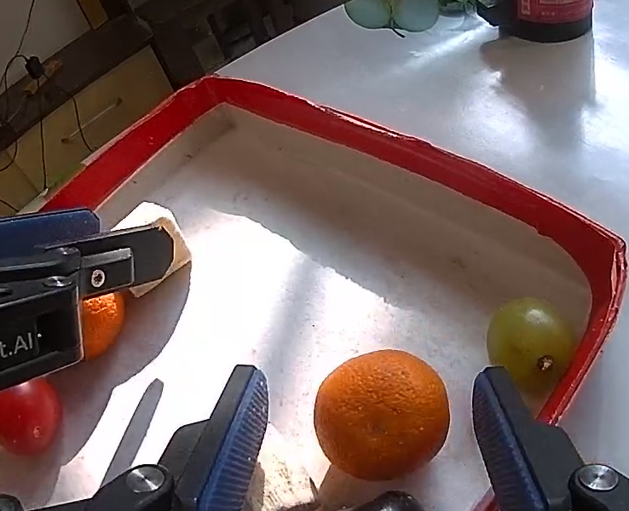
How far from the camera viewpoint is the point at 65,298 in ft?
0.34

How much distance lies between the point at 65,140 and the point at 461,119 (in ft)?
5.21

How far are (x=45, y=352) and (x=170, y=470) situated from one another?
3.8 cm

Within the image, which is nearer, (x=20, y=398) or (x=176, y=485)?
(x=176, y=485)

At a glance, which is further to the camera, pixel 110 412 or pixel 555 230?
pixel 110 412

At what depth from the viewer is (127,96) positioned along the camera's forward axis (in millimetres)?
1570

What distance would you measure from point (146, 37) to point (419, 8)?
4.938 ft

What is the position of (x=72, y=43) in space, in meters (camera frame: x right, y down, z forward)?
(-0.945, -0.794, 1.743)

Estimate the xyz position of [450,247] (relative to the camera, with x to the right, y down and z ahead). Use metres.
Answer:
(0.047, -0.003, 0.179)

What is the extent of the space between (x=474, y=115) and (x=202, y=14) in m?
1.26

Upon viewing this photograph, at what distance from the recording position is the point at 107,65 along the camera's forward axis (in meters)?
1.50

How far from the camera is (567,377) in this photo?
0.395 ft

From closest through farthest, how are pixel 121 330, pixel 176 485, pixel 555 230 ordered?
1. pixel 176 485
2. pixel 555 230
3. pixel 121 330

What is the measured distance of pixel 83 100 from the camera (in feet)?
4.89

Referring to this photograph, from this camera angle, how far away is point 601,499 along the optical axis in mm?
69

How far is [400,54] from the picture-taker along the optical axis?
0.888 ft

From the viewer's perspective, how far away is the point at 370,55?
27.2 cm

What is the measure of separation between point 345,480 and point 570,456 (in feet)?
0.24

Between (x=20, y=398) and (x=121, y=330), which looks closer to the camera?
(x=20, y=398)

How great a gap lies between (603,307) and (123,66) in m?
1.66

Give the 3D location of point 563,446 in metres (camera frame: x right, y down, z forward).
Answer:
(0.045, 0.036, 0.084)

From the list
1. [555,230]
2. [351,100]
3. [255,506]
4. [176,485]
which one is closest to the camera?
[176,485]

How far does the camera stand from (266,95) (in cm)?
22.1
